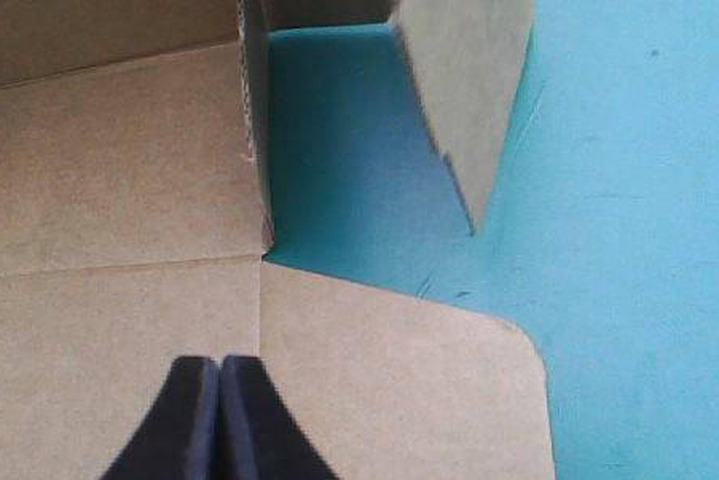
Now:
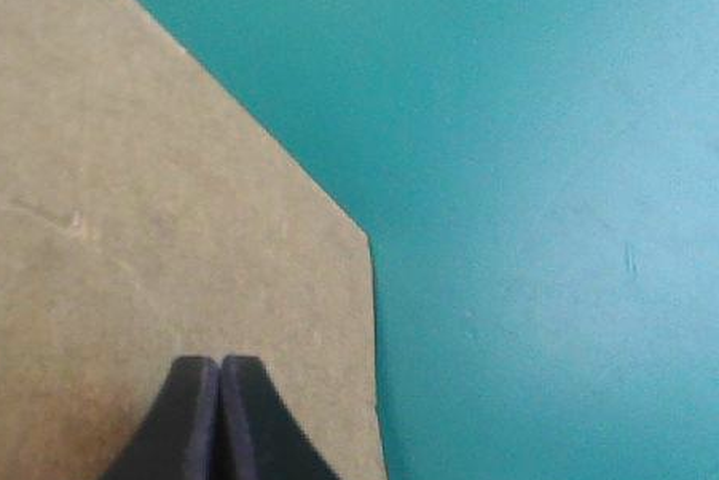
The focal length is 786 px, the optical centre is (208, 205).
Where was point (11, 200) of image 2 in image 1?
out of view
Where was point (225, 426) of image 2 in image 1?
on the gripper
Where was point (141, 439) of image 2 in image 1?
on the gripper
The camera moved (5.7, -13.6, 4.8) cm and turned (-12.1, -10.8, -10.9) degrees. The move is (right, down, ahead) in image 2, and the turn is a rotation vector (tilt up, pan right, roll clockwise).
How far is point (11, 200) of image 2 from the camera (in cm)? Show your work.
Match in image 1: out of view, so can't triangulate
Depth by eye ≈ 11.2 cm
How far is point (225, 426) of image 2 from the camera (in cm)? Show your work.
Match in image 1: it moves with the camera, so can't triangulate
Depth by eye ≈ 9.8 cm
